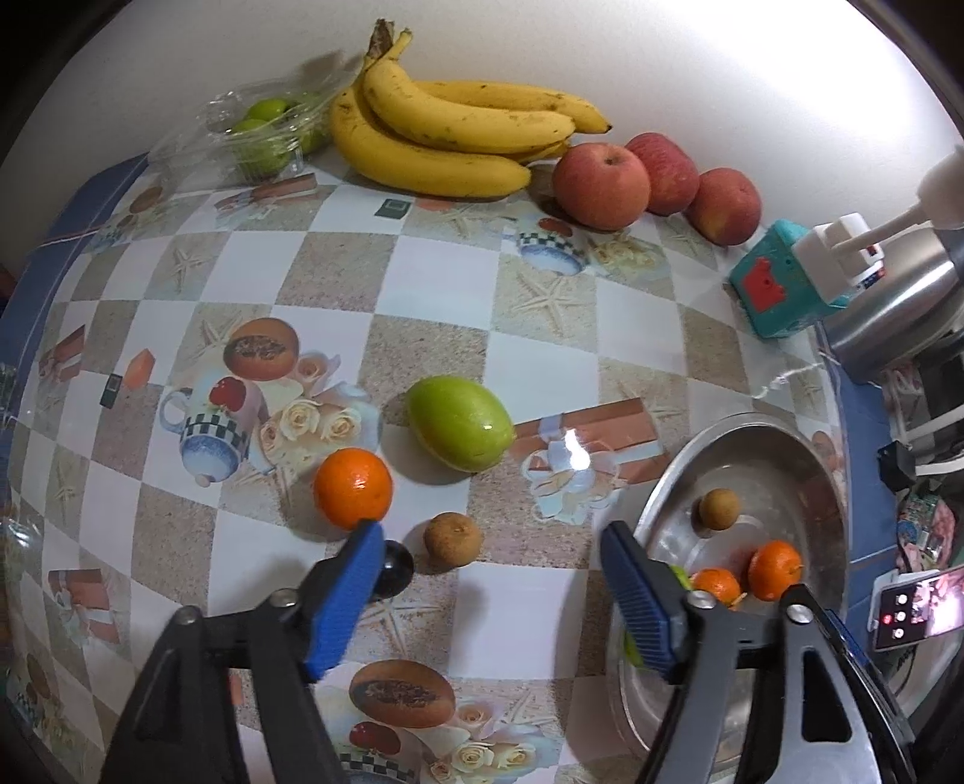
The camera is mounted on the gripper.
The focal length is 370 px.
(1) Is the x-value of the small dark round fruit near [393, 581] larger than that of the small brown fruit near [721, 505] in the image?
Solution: No
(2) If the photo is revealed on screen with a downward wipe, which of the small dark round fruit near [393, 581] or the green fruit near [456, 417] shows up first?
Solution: The green fruit
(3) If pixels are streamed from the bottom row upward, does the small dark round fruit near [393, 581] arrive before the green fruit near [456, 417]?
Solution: Yes
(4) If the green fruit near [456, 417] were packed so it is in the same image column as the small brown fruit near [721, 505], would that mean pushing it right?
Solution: Yes
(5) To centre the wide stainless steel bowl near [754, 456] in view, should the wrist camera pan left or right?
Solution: Right
